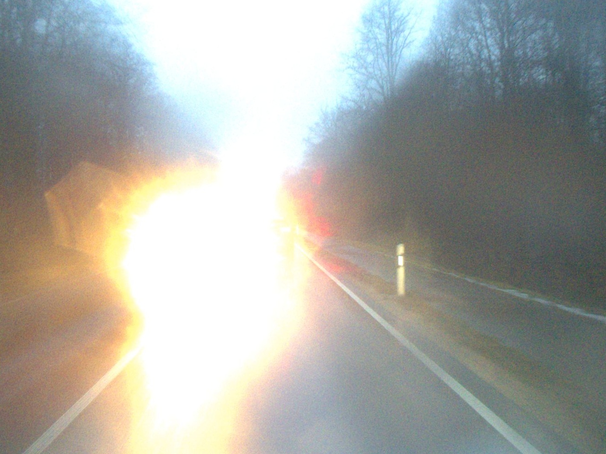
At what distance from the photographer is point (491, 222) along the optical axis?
35.1 m

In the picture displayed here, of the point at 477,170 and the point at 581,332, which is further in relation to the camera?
the point at 477,170

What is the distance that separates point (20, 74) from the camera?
3177cm

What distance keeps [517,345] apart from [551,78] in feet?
55.6

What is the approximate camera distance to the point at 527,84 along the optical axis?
81.5 ft

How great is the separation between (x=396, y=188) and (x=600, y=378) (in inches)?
1884

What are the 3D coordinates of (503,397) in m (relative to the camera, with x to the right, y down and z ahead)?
(1.83, 1.49, 6.89)

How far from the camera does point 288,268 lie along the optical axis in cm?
2507

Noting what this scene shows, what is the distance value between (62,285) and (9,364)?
1020 cm

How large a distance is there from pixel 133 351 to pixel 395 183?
48188 mm

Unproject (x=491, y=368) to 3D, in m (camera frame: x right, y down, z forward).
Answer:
(2.00, 1.43, 7.96)

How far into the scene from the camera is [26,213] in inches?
1736

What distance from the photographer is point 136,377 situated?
22.9 feet

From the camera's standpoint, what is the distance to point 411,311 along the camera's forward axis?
12.8m

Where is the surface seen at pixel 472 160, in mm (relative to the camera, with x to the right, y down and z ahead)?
(8146, -3047, 35921)

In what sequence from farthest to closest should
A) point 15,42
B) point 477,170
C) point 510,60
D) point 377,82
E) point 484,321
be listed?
1. point 377,82
2. point 477,170
3. point 15,42
4. point 510,60
5. point 484,321

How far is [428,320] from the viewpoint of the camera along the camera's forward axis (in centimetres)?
1144

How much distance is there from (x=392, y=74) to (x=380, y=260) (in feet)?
134

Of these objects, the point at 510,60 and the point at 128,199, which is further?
the point at 128,199

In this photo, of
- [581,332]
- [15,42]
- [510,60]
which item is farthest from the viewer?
[15,42]

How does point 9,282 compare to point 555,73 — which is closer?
point 9,282

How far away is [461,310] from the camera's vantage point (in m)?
11.7

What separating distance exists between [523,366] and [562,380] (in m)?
0.51
